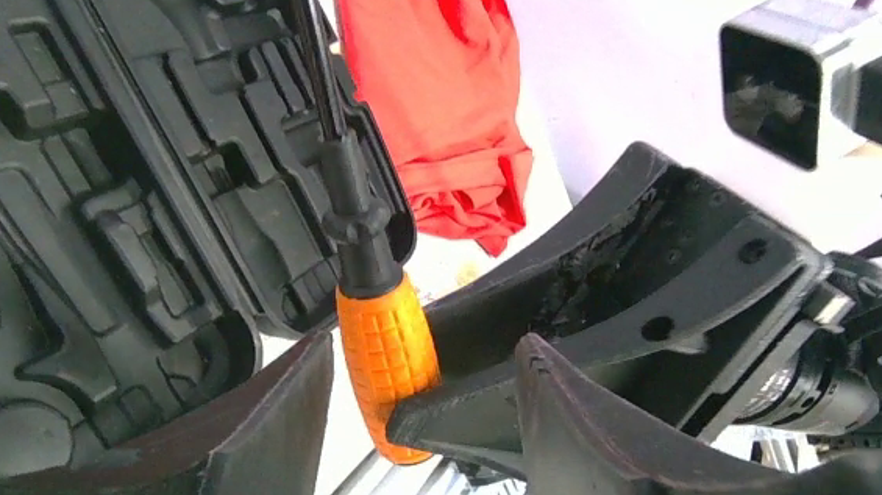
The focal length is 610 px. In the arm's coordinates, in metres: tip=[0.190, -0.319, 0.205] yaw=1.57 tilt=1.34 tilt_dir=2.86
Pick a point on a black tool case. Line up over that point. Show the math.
Black tool case: pixel (131, 199)
Spot straight below the gripper: (104, 397)
Gap right in the picture: about -0.004 m
Gap up in the picture: about 0.091 m
Picture right, in the arm's axes = (cos(yaw), sin(yaw)) = (cos(1.57), sin(1.57)) = (0.001, 1.000)
Picture up, in the arm's axes = (-sin(yaw), cos(yaw)) = (-1.000, 0.001)
Move = gap right * picture right + gap up * picture up = -0.004 * (0.001, 1.000) + 0.091 * (-1.000, 0.001) = (-0.091, -0.004) m
New position = tip + move = (0.190, -0.319) + (-0.091, -0.004) = (0.099, -0.323) m
Length of the move = sqrt((-0.091)^2 + (-0.004)^2) = 0.091 m
Lined up to begin with (within 0.02 m)? 0.091 >= 0.02, so no
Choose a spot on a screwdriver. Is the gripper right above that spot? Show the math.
Screwdriver: pixel (392, 361)
Spot straight below the gripper: (104, 397)
Gap right in the picture: about 0.008 m
Gap up in the picture: about -0.001 m
Picture right, in the arm's axes = (cos(yaw), sin(yaw)) = (cos(1.57), sin(1.57)) = (0.001, 1.000)
Picture up, in the arm's axes = (-sin(yaw), cos(yaw)) = (-1.000, 0.001)
Move = gap right * picture right + gap up * picture up = 0.008 * (0.001, 1.000) + (-0.001) * (-1.000, 0.001) = (0.001, 0.008) m
New position = tip + move = (0.190, -0.319) + (0.001, 0.008) = (0.191, -0.311) m
Length of the move = sqrt(0.001^2 + 0.008^2) = 0.008 m
Lined up (within 0.02 m)? 0.008 < 0.02, so yes
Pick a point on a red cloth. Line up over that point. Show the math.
Red cloth: pixel (430, 49)
Spot straight below the gripper: (104, 397)
Gap right in the picture: about 0.204 m
Gap up in the picture: about 0.301 m
Picture right, in the arm's axes = (cos(yaw), sin(yaw)) = (cos(1.57), sin(1.57)) = (0.001, 1.000)
Picture up, in the arm's axes = (-sin(yaw), cos(yaw)) = (-1.000, 0.001)
Move = gap right * picture right + gap up * picture up = 0.204 * (0.001, 1.000) + 0.301 * (-1.000, 0.001) = (-0.301, 0.204) m
New position = tip + move = (0.190, -0.319) + (-0.301, 0.204) = (-0.111, -0.115) m
Length of the move = sqrt((-0.301)^2 + 0.204^2) = 0.364 m
Lined up to begin with (within 0.02 m)? 0.364 >= 0.02, so no
